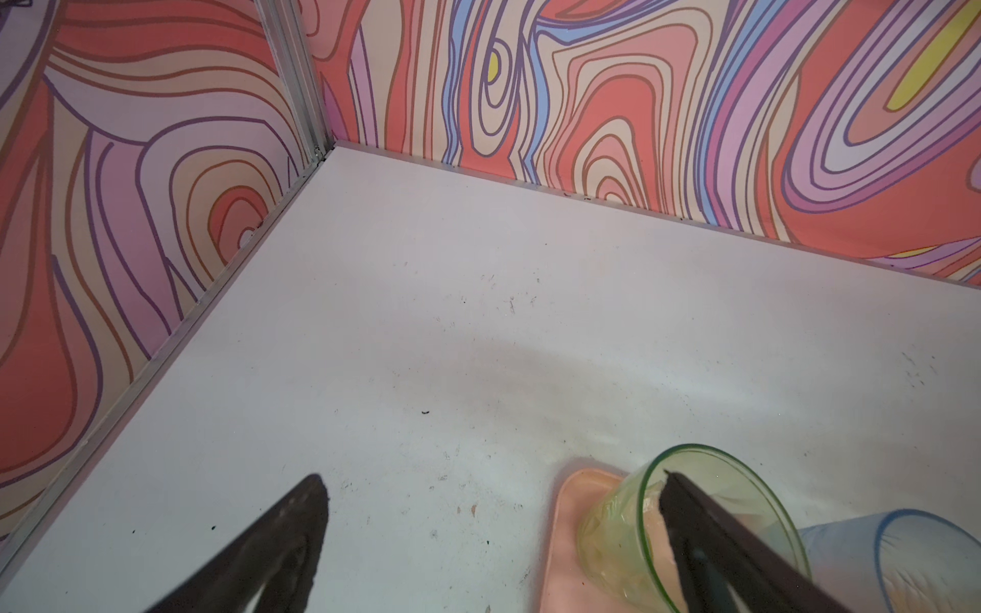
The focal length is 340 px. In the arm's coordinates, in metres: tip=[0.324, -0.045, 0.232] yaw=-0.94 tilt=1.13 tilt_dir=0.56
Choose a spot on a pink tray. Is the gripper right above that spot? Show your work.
Pink tray: pixel (574, 496)
Where the gripper would land: (450, 557)
Gap right in the picture ≈ 0.103 m
Gap up in the picture ≈ 0.039 m
Picture right, in the arm's axes = (cos(yaw), sin(yaw)) = (cos(-0.94), sin(-0.94)) = (0.590, -0.808)
Picture up, in the arm's axes = (-sin(yaw), cos(yaw)) = (0.808, 0.590)
Move = gap right · picture right + gap up · picture up = 0.103 · (0.590, -0.808) + 0.039 · (0.808, 0.590) = (0.092, -0.060) m
New position = tip + move = (0.324, -0.045) + (0.092, -0.060) = (0.416, -0.105) m
Length of the move = √(0.092² + (-0.060)²) = 0.110 m
Lined up (within 0.02 m)? 0.110 ≥ 0.02, so no
